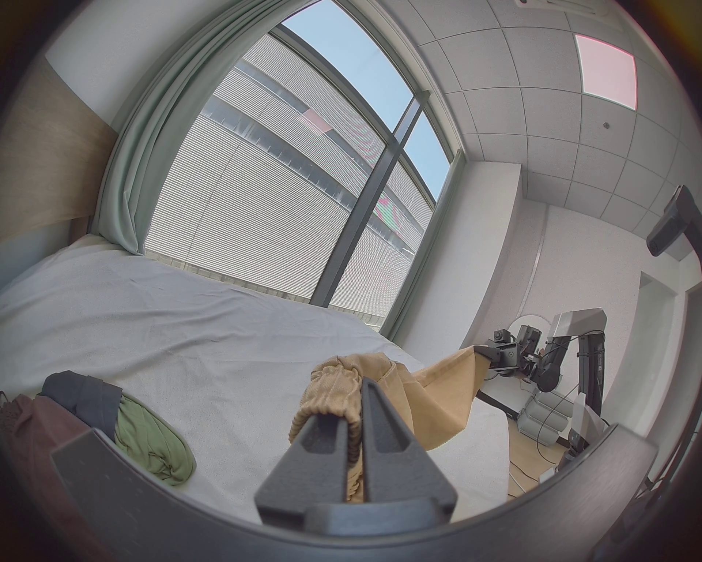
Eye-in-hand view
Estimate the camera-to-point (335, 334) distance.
3.4 ft.
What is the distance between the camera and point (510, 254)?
7.0 ft.
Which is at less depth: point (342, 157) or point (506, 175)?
Point (342, 157).
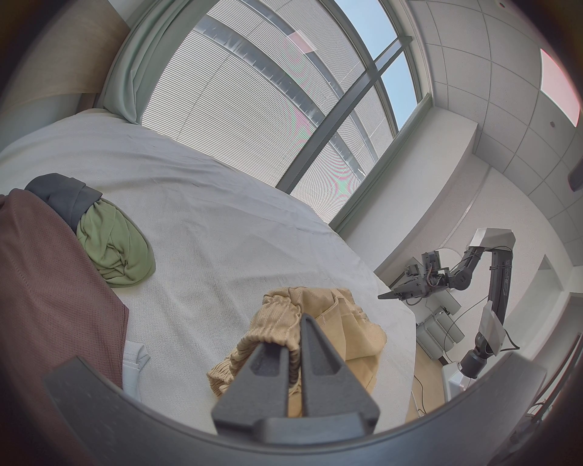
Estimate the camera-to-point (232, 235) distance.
1.3 ft.
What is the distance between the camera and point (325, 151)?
4.7 ft.
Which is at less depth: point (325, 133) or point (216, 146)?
Point (216, 146).
